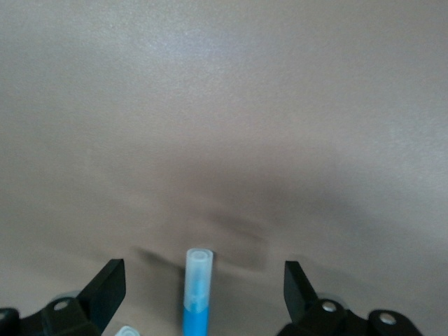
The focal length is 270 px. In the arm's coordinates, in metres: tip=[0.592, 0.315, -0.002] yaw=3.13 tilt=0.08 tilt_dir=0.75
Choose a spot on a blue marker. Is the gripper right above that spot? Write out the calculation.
Blue marker: pixel (199, 258)
Spot straight below the gripper: (207, 267)
Error right in the picture: about -0.004 m
Error up in the picture: about 0.006 m
Picture right, in the arm's axes = (cos(yaw), sin(yaw)) = (cos(3.13), sin(3.13)) = (-1.000, 0.012)
Picture up, in the arm's axes = (-sin(yaw), cos(yaw)) = (-0.012, -1.000)
Move = error right * picture right + error up * picture up = -0.004 * (-1.000, 0.012) + 0.006 * (-0.012, -1.000) = (0.004, -0.006) m
New position = tip + move = (0.592, 0.315) + (0.004, -0.006) = (0.596, 0.309) m
Distance to move = sqrt(0.004^2 + (-0.006)^2) = 0.007 m
Lined up (within 0.02 m)? 0.007 < 0.02, so yes
